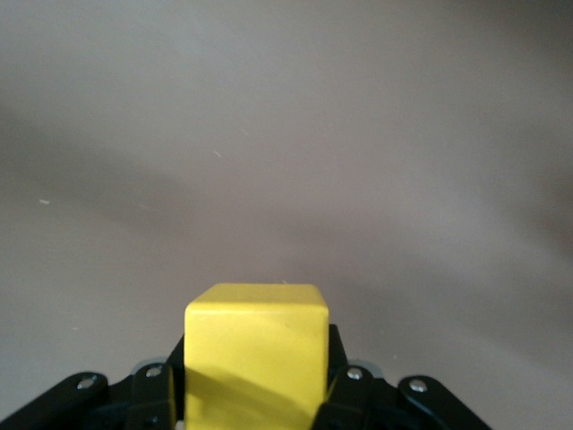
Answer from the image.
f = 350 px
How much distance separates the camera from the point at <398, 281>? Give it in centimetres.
36.0 cm
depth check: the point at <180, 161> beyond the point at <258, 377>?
Yes
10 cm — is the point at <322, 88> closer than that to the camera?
No
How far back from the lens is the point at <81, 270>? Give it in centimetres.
37.0 cm
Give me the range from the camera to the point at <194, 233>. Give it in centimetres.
35.6 cm
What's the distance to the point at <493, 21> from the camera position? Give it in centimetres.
30.3 cm
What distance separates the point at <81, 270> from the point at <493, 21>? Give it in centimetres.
47.0 cm
